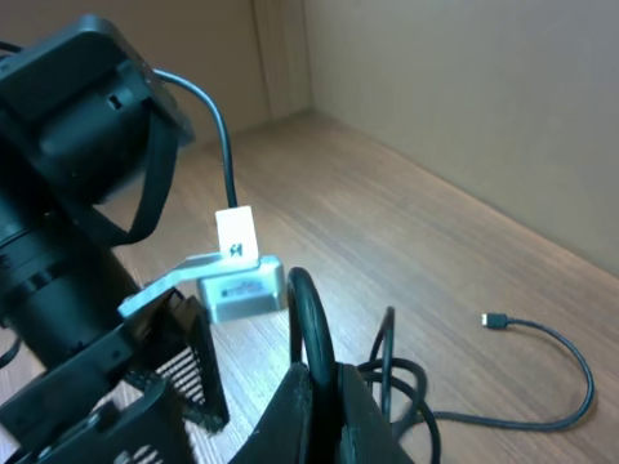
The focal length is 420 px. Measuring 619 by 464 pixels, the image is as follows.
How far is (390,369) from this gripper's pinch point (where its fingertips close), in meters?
0.377

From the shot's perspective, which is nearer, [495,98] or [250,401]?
[250,401]

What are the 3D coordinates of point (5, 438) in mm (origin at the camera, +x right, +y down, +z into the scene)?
(-314, 214, 441)

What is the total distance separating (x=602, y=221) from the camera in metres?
0.501

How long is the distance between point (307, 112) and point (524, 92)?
0.543 m

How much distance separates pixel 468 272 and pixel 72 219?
0.475 meters

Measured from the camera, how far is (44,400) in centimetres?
17.2

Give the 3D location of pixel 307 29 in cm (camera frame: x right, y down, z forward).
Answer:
(-0.3, -42.5, 87.2)

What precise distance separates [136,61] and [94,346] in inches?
4.90

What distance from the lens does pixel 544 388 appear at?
1.355 feet

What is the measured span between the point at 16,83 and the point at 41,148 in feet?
0.089

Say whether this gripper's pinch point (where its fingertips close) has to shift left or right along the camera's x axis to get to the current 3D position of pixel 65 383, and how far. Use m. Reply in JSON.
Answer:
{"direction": "left", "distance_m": 0.103}

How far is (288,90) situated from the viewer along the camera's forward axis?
3.055 feet

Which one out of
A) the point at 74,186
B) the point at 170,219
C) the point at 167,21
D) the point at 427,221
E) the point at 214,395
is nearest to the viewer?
the point at 74,186

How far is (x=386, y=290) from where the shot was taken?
0.537 metres

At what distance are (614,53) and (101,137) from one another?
488 millimetres

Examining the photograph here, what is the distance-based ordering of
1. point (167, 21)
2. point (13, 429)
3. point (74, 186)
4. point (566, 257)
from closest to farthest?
point (13, 429)
point (74, 186)
point (566, 257)
point (167, 21)

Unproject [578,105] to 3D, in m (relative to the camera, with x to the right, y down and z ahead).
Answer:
(0.312, -0.147, 0.468)

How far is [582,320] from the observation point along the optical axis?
470 millimetres

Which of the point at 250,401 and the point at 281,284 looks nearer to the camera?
the point at 281,284

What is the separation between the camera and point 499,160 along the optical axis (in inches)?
23.53

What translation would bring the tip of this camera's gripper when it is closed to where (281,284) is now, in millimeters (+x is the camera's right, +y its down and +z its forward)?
(-17, -9, 112)

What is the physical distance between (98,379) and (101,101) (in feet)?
0.390

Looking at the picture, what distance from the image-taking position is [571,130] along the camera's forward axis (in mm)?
488

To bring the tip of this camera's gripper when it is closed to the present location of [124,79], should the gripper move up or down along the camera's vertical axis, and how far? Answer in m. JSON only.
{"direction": "up", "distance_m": 0.101}

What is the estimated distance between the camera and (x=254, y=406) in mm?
436
